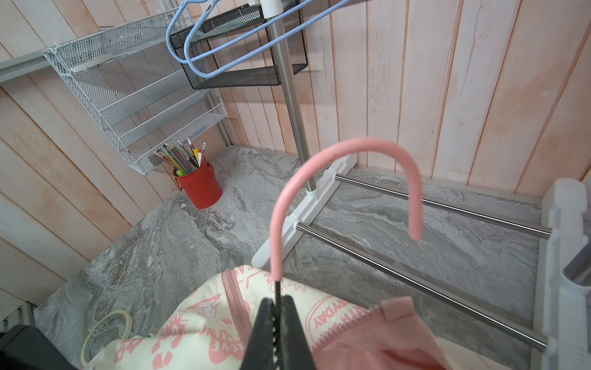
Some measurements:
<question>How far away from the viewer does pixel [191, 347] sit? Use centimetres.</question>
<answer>Roughly 17.0 cm</answer>
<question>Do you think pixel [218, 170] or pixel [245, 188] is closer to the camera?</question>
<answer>Pixel [245, 188]</answer>
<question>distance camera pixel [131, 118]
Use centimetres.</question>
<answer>Roughly 56.2 cm</answer>
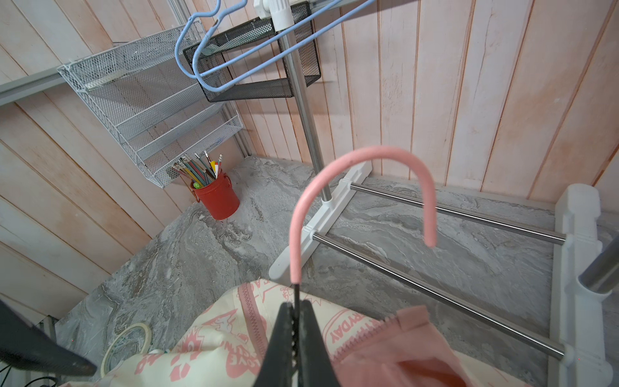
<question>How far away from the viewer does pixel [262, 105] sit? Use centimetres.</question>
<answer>Roughly 72.1 cm</answer>
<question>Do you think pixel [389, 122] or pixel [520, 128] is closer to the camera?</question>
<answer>Pixel [520, 128]</answer>
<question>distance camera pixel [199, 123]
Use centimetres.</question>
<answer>Roughly 67.5 cm</answer>
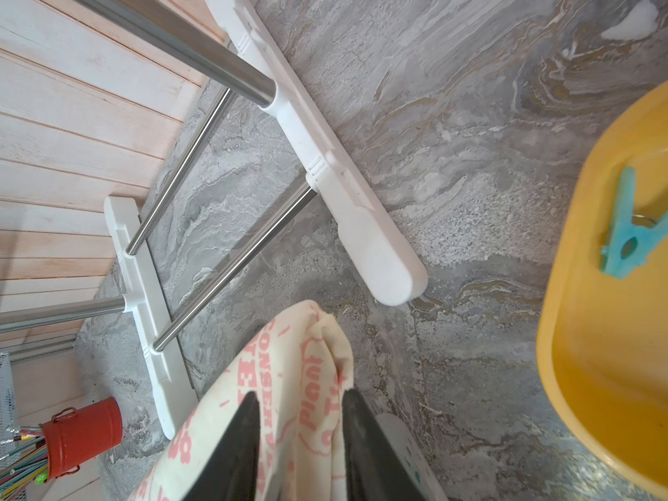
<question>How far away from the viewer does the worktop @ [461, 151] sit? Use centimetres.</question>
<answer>Roughly 22.1 cm</answer>
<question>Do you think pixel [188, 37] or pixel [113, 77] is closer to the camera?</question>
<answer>Pixel [188, 37]</answer>
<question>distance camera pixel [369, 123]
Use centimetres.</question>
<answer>Roughly 25.6 cm</answer>
